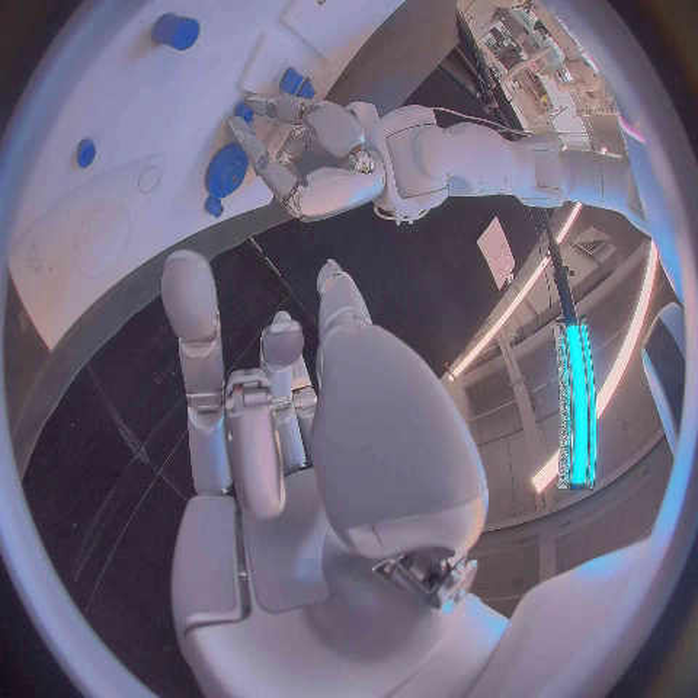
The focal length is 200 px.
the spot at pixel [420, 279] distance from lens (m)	0.997
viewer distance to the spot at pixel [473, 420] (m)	2.481
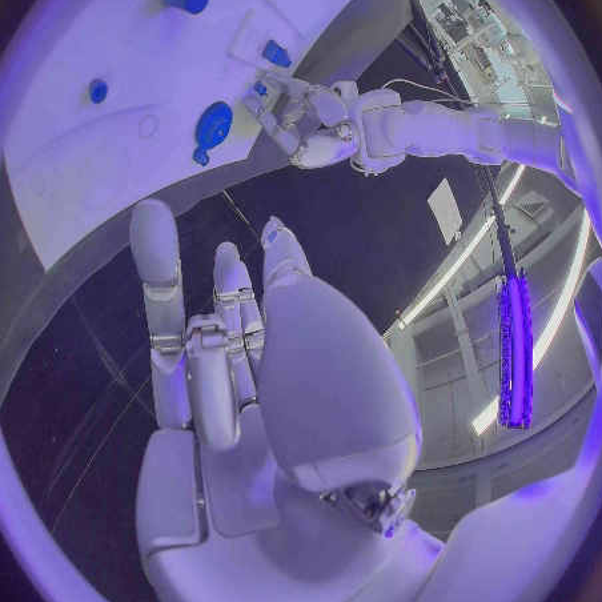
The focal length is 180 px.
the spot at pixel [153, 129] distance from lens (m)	0.118
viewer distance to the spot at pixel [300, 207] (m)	0.997
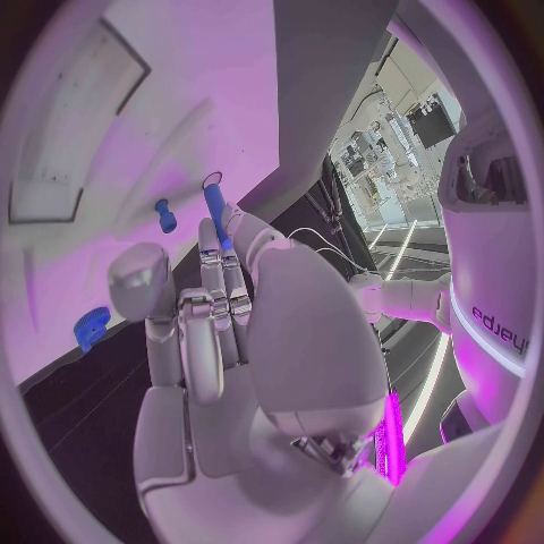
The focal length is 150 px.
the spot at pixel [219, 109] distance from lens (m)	0.076
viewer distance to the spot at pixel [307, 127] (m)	0.168
